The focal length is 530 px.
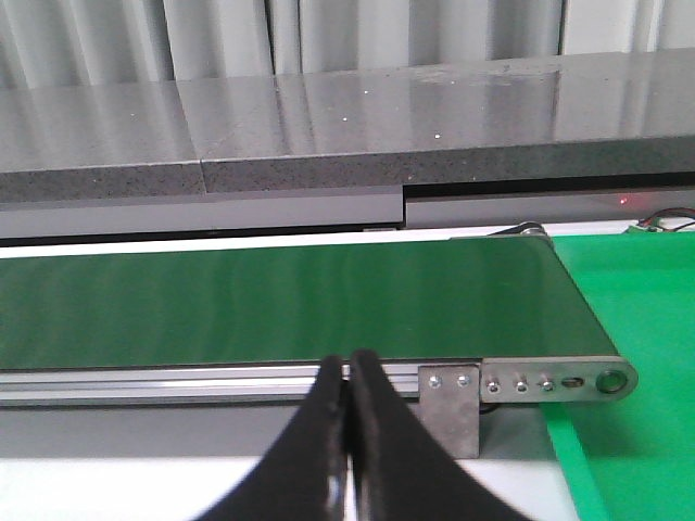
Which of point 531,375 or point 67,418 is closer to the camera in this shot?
point 531,375

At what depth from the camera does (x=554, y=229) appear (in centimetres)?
58.7

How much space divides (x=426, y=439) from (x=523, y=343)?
0.798 ft

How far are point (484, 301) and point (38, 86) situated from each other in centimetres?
125.3

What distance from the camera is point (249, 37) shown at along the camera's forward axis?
1.149m

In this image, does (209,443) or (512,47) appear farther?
(512,47)

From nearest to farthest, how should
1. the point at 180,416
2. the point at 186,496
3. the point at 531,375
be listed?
the point at 531,375 < the point at 186,496 < the point at 180,416

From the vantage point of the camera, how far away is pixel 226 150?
62.0cm

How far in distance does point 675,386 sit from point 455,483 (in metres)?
0.361

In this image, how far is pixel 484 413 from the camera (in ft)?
1.050

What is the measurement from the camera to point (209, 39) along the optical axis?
1194 millimetres

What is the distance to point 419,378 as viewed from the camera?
0.984 ft

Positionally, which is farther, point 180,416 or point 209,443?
point 180,416

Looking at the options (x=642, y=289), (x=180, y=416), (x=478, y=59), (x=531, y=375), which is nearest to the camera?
(x=531, y=375)

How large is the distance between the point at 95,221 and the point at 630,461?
58.2 cm

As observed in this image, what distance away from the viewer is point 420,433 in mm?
81

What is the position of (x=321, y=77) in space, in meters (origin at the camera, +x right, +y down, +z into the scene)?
(-0.045, -0.342, 1.075)

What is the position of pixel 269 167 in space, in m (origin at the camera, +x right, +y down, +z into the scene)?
(-0.081, -0.088, 0.585)

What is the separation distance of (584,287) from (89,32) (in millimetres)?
1155

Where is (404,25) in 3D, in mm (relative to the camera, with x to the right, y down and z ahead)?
(125, -461, 1115)

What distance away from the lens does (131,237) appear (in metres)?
0.643

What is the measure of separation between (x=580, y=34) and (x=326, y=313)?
1.028 m

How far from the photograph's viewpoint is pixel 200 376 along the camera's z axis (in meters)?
0.310
